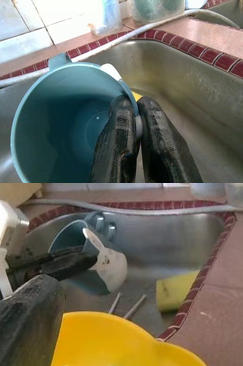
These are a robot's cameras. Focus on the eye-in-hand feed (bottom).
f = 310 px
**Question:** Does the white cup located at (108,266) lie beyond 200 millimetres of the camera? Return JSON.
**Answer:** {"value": true}

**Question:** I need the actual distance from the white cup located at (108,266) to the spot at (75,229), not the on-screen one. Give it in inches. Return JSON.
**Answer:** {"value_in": 2.6}

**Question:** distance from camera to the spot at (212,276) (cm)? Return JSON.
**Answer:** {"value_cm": 32.5}

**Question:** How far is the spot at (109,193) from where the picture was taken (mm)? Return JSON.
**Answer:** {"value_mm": 632}

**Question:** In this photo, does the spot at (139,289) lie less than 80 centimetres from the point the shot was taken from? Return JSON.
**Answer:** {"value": true}

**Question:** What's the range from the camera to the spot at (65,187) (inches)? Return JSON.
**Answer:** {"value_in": 28.2}

